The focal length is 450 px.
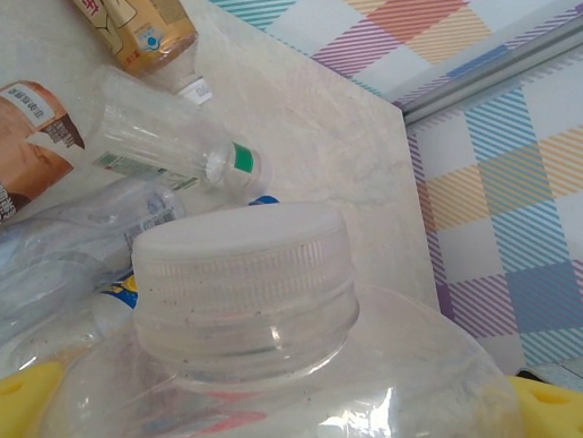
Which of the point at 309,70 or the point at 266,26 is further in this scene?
the point at 309,70

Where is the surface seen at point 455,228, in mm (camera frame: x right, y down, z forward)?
(262, 15, 715)

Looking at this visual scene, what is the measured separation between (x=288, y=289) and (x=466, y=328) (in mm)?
671

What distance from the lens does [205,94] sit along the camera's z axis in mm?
357

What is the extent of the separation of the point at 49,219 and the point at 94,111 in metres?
0.080

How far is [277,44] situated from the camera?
0.528 metres

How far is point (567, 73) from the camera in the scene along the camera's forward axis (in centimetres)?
62.8

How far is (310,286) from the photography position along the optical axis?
91 mm

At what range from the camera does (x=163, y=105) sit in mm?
323

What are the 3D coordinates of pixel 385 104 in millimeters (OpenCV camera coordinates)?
(145, -176, 694)

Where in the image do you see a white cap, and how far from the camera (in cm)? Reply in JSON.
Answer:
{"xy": [246, 275], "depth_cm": 8.7}

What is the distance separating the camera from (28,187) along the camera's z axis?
234 mm

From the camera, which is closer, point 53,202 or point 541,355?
point 53,202

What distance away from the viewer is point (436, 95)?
72.5cm

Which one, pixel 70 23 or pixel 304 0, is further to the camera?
pixel 304 0

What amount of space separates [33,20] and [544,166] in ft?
2.086

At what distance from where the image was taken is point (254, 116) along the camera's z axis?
0.462 metres

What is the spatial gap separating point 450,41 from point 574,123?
20.4 cm
